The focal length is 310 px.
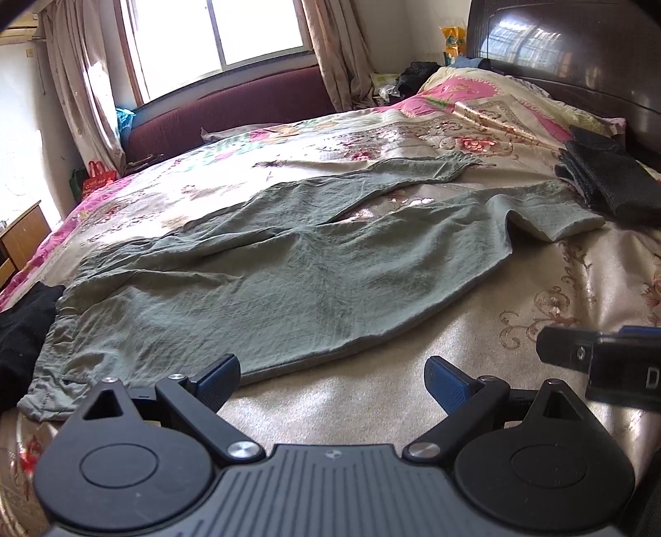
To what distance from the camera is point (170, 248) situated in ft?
1.097

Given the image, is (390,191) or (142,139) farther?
(142,139)

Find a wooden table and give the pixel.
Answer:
(21, 236)

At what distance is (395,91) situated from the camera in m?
1.584

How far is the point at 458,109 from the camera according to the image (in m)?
0.692

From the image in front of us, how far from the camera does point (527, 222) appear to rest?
0.845 feet

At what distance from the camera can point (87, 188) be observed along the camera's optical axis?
1.703 metres

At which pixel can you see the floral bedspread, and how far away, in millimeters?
(392, 392), 186 millimeters

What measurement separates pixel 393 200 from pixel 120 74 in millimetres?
2513

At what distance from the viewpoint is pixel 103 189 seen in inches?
41.39

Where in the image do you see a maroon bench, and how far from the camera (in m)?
(231, 108), 1.763 m

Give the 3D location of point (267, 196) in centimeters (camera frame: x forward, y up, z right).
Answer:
(46.8, 14.6, -10.5)

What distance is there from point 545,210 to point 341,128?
657 mm

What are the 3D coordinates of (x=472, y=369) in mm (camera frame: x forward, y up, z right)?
(185, -54, 93)

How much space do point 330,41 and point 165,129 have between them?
129.3 cm

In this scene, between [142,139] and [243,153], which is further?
[142,139]

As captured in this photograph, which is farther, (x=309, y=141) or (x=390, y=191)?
(x=309, y=141)

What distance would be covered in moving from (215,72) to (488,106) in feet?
6.825

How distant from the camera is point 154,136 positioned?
1724mm

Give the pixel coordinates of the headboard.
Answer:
[578, 54]

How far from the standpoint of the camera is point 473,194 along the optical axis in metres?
0.355
